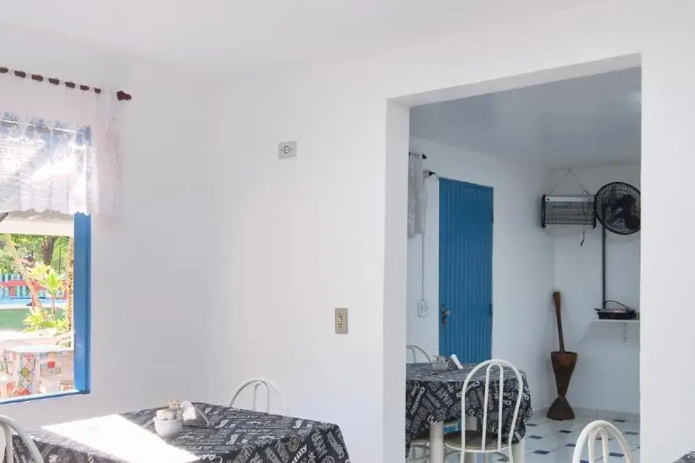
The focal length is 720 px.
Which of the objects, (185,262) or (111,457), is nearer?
(111,457)

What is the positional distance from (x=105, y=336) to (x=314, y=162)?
4.28 ft

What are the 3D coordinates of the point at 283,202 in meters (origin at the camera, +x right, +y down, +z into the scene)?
(-0.32, -0.13, 3.63)

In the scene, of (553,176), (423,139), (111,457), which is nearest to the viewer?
(111,457)

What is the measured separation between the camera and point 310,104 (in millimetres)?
3568

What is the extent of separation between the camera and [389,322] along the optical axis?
3.24 m

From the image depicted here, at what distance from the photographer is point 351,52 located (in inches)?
131

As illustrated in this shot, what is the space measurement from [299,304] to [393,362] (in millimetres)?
570

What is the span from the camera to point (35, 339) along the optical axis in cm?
342

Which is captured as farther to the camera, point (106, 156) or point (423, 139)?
point (423, 139)

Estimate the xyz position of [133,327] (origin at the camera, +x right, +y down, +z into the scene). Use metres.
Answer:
(-1.06, 0.49, 3.59)

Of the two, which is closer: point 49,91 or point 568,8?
point 568,8

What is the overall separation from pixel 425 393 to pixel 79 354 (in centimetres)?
176

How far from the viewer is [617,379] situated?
6.63 metres

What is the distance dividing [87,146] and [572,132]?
11.2 feet

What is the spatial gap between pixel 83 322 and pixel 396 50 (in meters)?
1.92

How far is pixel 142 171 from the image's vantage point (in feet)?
12.1

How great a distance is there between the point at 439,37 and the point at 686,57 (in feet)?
3.36

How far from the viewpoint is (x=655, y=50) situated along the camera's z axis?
8.24 ft

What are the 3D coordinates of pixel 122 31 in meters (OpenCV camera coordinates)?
(-0.95, -0.83, 3.16)

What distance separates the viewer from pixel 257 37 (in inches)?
124

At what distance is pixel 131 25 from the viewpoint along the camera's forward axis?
10.1ft

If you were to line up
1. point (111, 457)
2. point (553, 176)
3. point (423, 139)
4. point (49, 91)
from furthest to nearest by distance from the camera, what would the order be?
point (553, 176) → point (423, 139) → point (49, 91) → point (111, 457)
